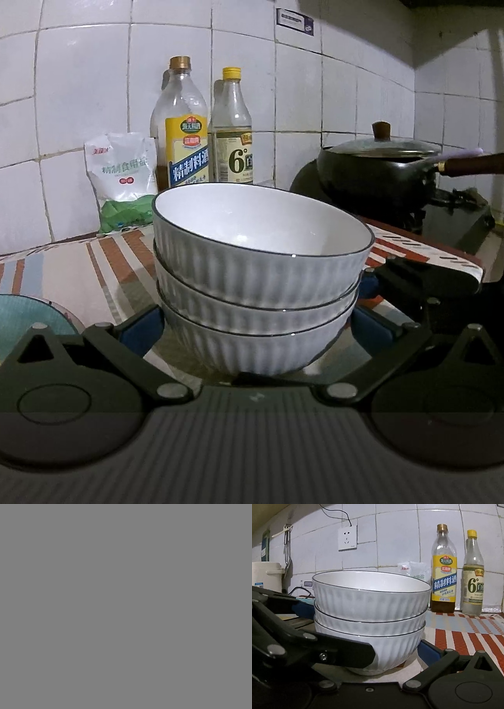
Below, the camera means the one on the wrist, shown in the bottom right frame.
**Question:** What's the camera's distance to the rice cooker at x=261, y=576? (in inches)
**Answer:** ~20.5 in

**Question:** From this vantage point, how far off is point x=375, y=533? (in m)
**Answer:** ~0.487 m

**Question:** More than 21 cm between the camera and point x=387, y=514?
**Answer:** yes

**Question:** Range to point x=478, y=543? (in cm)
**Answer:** ~36.2 cm

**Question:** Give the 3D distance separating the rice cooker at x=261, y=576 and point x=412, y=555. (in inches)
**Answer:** ~26.2 in

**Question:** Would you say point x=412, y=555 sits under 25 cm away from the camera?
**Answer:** no

